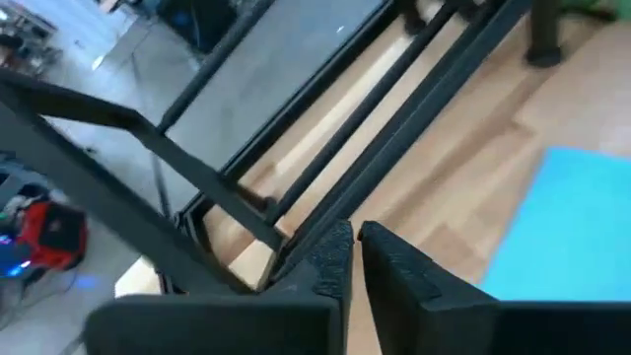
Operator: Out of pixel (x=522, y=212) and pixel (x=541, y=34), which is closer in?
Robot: Pixel (x=522, y=212) is the nearer one.
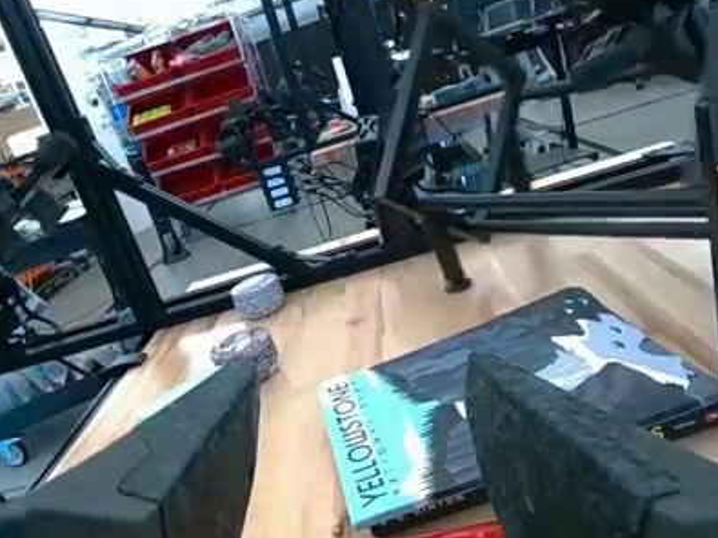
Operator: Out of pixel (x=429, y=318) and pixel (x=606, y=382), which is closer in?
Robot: Pixel (x=606, y=382) is the nearer one.
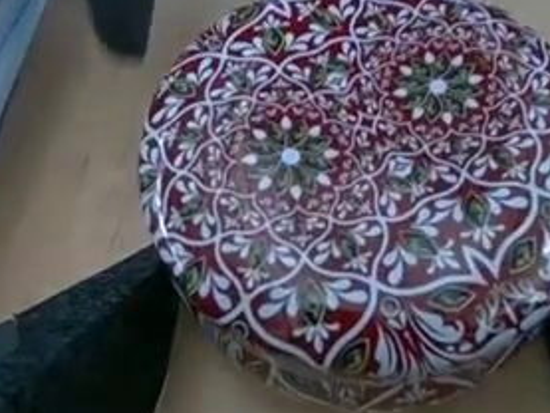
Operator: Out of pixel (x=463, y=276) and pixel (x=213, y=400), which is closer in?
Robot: Pixel (x=463, y=276) is the nearer one.
